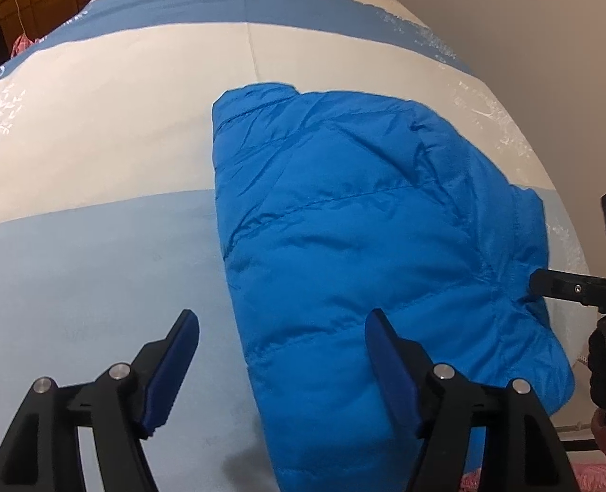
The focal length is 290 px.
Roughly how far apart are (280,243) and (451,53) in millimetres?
786

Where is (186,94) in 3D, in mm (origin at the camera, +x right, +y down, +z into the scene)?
(-123, -163, 262)

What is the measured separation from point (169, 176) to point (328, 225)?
0.473 ft

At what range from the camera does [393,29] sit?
1.675 feet

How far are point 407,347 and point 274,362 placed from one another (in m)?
0.082

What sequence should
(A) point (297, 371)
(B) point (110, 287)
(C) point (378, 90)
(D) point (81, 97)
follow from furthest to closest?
(C) point (378, 90)
(D) point (81, 97)
(B) point (110, 287)
(A) point (297, 371)

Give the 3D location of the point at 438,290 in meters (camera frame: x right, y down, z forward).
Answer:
(0.080, 0.026, 0.156)

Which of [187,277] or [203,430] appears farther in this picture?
[187,277]

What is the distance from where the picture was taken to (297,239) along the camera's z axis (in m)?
0.165

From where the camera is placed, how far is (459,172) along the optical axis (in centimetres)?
19.3

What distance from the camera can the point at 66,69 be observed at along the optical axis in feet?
0.774

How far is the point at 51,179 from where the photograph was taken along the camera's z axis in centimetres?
18.6

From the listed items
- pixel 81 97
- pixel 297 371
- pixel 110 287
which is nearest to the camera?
pixel 297 371

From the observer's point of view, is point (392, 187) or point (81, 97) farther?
point (81, 97)

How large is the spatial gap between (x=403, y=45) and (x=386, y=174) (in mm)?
500

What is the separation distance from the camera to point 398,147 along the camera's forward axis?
0.611 ft

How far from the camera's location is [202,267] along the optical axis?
0.198 metres

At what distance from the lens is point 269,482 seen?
146mm

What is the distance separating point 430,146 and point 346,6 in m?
0.590

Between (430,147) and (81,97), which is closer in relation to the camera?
(430,147)

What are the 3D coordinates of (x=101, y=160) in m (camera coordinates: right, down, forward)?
(-0.181, -0.078, 0.208)

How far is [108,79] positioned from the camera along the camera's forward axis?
9.71 inches

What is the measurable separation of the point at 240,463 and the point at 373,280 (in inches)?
5.78
